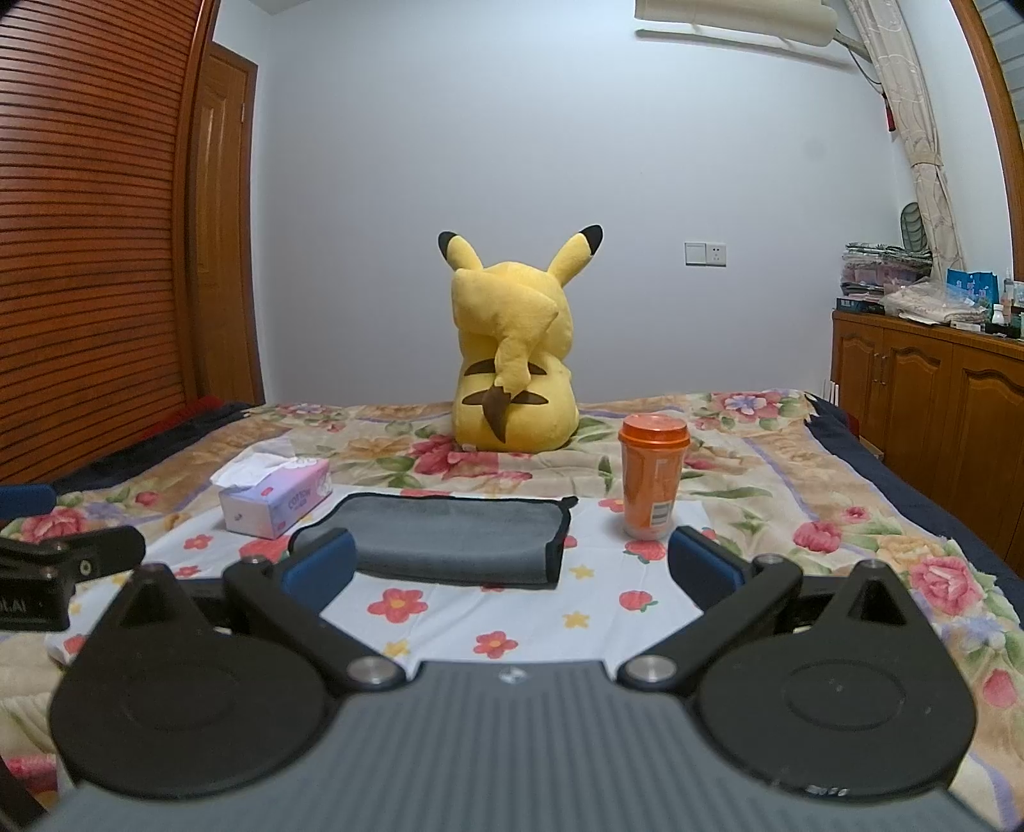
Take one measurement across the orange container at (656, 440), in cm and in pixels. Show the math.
Real size ≈ 6.5 cm
Edges: (623, 476), (680, 476)
Apparent size = 680 − 623 = 57 px
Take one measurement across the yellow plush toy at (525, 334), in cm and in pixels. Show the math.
Real size ≈ 35.5 cm
Edges: (522, 263), (530, 451)
Apparent size = √((530 − 522)² + (451 − 263)²) = 188 px
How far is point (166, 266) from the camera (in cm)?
85.6
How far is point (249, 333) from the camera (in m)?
1.891
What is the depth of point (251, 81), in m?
1.585
